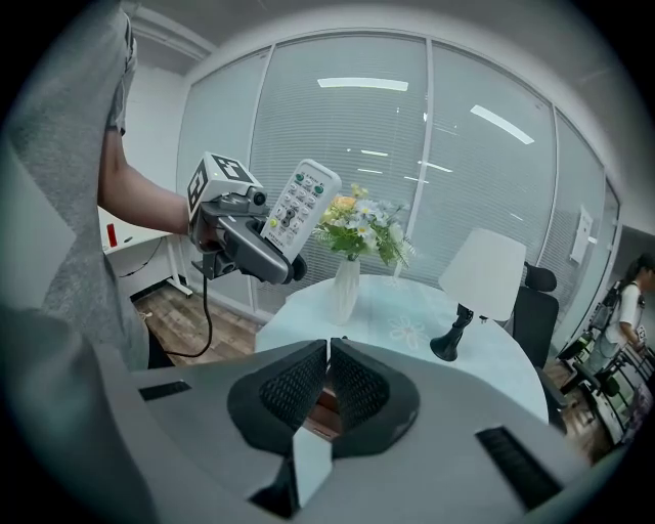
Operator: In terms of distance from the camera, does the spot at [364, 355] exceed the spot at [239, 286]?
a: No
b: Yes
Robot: a
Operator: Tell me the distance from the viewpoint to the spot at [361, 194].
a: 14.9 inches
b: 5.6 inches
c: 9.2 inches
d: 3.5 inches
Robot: a
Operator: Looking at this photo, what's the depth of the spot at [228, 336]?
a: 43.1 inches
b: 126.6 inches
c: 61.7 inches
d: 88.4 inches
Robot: a
